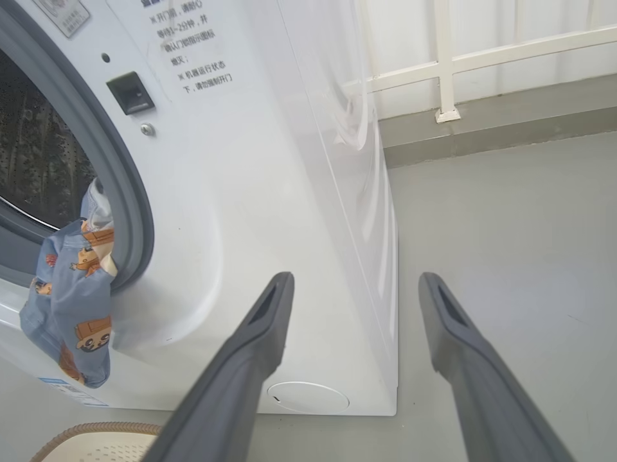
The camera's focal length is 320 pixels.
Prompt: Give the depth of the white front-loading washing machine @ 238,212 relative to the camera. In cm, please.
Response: 21.3 cm.

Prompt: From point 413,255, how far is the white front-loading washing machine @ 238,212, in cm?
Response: 48.8 cm.

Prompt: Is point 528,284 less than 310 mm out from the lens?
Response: No.

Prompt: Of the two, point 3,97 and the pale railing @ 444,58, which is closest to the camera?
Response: Point 3,97.

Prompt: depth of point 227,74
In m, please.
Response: 0.158 m.

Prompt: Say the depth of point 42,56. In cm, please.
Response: 19.4 cm.

